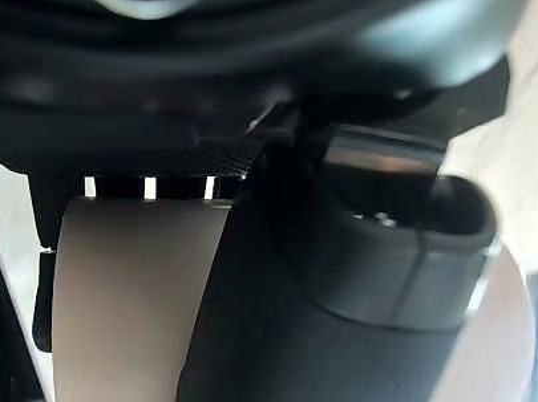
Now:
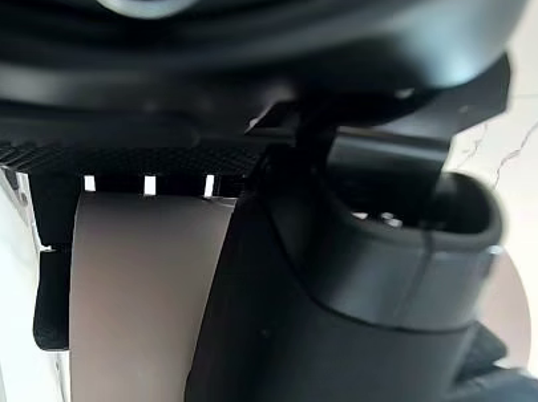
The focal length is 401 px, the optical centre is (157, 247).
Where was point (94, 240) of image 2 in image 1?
moved
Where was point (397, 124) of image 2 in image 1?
moved
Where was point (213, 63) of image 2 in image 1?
on the gripper
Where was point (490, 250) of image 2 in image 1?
on the gripper
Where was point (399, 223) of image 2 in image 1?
on the gripper
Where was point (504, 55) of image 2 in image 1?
on the gripper
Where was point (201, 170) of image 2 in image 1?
on the gripper
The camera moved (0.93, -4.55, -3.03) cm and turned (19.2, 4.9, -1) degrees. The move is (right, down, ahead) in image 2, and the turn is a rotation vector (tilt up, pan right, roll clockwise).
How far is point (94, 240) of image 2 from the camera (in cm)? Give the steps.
Same point in image 1: it moved, so can't triangulate
Depth ≈ 9.6 cm
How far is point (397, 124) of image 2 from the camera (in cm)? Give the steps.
Same point in image 1: it moved, so can't triangulate
Depth ≈ 5.2 cm
